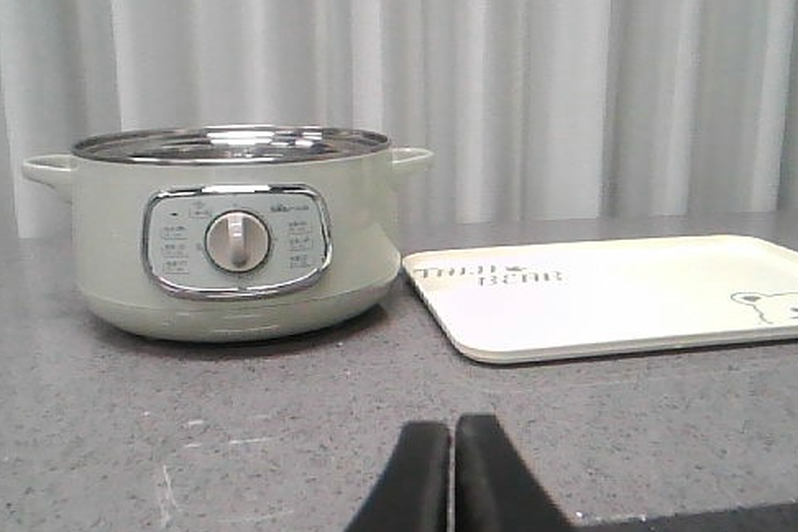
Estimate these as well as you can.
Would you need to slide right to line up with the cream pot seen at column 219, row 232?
no
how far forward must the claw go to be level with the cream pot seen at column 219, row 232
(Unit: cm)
38.8 centimeters
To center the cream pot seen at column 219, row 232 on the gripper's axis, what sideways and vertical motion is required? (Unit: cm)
13.6 centimeters to the left, 9.7 centimeters down
